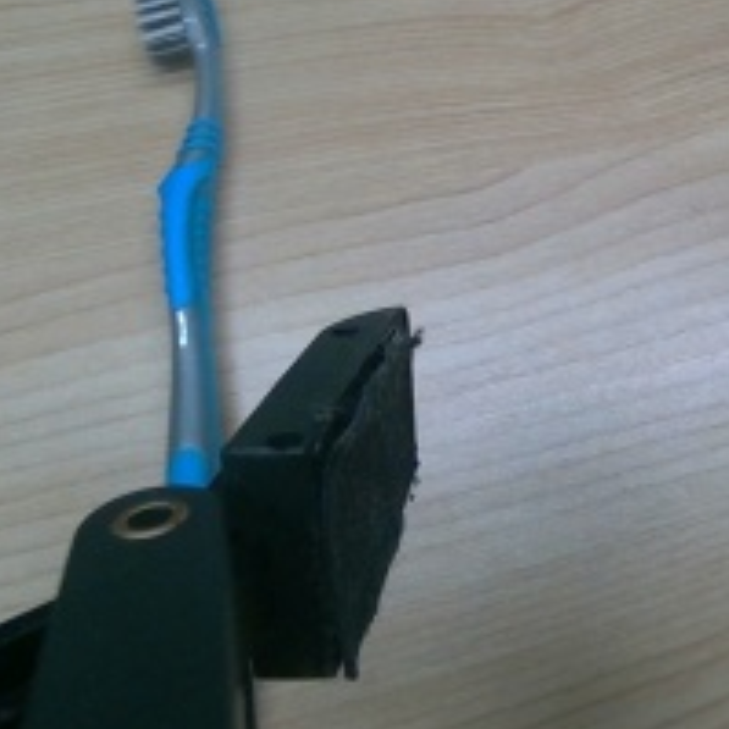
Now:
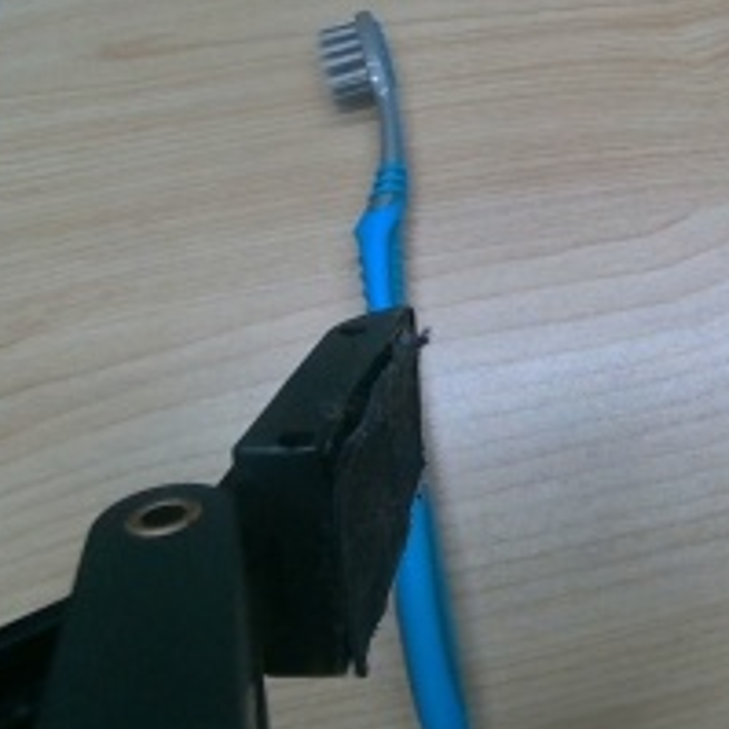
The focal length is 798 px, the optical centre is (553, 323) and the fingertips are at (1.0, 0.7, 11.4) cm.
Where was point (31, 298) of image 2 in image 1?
out of view
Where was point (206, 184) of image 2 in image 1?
[8, 148]
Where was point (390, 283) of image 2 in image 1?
[190, 243]
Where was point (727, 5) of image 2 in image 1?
out of view
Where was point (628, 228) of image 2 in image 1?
[457, 184]
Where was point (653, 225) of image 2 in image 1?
[484, 180]
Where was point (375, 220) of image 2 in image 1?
[179, 177]
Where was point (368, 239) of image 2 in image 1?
[169, 197]
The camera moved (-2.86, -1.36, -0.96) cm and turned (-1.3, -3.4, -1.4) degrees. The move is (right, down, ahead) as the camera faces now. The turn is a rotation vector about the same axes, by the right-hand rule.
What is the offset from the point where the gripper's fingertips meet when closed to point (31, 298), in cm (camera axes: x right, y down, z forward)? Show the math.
In image 1: out of view, so can't triangulate
Depth by eye ≈ 19.4 cm
Right of the camera = (x - centre x) · depth / focal length = (31 - 553) · 19.4 / 798 = -12.7 cm
Down from the camera = (y - centre y) · depth / focal length = (298 - 323) · 19.4 / 798 = -0.6 cm
From the fingertips = (right, down, depth) - fingertips = (-12.7, -0.6, 19.4) - (1.0, 0.7, 11.4) = (-13.7, -1.3, 8.0) cm
Between the fingers? no
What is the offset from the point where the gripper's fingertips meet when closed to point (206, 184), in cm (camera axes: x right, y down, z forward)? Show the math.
In image 1: (8, 148)
Lens distortion: small
Without the rotation = (8, 148) rotated by (1.3, 3.4, 1.4) degrees = (77, 124)
Disparity in x = 77 - 206 = -129 px
Pixels from centre = 77 - 553 = -476 px
Depth = (focal length · move right - pixels from centre · move ahead) / disparity = (798 · (-2.86) - (-476) · (-0.96)) / (-129) = (-2282.28 - 456.96) / (-129) = -2739.24 / (-129) = 21.2 cm
Right of the camera = (x - centre x) · depth / focal length = (206 - 553) · 21.2 / 798 = -9.2 cm
Down from the camera = (y - centre y) · depth / focal length = (184 - 323) · 21.2 / 798 = -3.7 cm
From the fingertips = (right, down, depth) - fingertips = (-9.2, -3.7, 21.2) - (1.0, 0.7, 11.4) = (-10.2, -4.4, 9.8) cm
Between the fingers? no
